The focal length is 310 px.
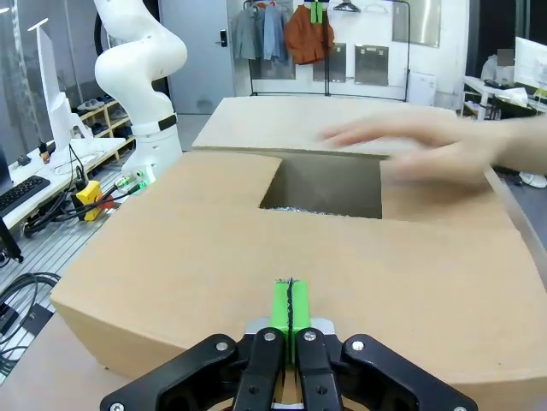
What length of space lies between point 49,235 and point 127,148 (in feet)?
9.437

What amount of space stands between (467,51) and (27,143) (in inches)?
189.98

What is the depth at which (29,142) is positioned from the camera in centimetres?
213.2

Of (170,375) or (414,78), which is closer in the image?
(170,375)

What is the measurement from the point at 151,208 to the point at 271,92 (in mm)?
4252

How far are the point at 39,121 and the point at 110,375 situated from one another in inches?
117.36

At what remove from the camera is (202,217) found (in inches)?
9.22

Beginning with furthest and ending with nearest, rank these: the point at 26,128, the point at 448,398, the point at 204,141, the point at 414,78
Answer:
the point at 414,78
the point at 26,128
the point at 204,141
the point at 448,398

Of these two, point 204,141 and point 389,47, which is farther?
point 389,47

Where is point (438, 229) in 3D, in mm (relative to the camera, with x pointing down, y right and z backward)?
(13, 122, -207)

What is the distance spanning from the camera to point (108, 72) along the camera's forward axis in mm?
521

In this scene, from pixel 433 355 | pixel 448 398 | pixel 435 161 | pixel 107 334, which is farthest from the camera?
pixel 435 161

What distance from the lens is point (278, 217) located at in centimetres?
23.0

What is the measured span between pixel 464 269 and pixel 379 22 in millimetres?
3940

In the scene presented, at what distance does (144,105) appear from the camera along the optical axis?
62.7 cm

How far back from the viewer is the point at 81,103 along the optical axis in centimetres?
267.7

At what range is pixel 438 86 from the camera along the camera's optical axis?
3.343 m

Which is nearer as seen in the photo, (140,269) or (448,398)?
(448,398)

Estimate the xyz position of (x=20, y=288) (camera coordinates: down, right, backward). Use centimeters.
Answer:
(16.1, -53.4, -47.9)

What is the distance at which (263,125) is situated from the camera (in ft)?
1.248

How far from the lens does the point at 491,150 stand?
21.9cm

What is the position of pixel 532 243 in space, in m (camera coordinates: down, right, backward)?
(0.045, 0.372, -0.331)

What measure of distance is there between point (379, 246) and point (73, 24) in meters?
3.465
